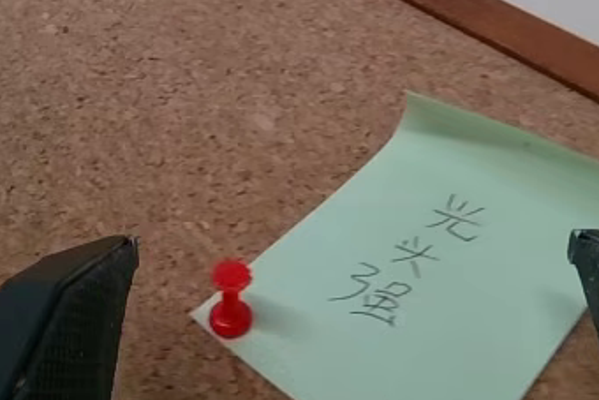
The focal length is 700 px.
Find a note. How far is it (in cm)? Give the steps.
Pixel: (443, 311)
Endpoints: (333, 194), (552, 353)
Apparent size = sqrt((552 - 333)^2 + (353 - 194)^2) = 271 px
Actual size: about 5.0 cm
Distance from the camera = focal length * actual size / apparent size = 700 * 5.0 / 271 = 12.9 cm
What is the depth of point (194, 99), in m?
0.159
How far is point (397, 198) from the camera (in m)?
0.137
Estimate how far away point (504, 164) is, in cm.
14.4
